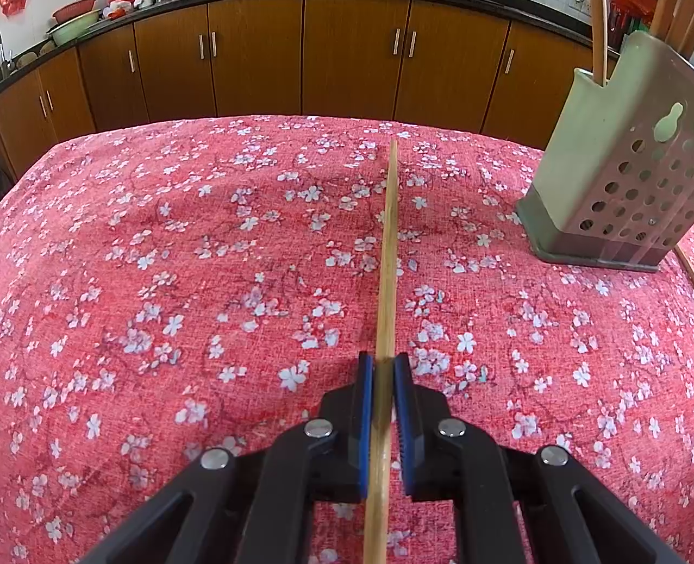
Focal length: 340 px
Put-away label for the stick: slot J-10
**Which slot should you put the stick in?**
The stick should go in slot J-10.

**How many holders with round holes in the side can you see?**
You can see one holder with round holes in its side.

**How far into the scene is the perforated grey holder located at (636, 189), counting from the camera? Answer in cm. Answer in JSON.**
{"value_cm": 12.5}

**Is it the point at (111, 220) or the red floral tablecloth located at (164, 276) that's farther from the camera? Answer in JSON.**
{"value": "point at (111, 220)"}

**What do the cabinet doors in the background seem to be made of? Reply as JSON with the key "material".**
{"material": "wood"}

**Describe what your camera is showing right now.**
Your gripper is around a long, thin, light-coloured stick above a red surface with a white blossom pattern, with a pale green perforated holder to the right and brown cabinets behind.

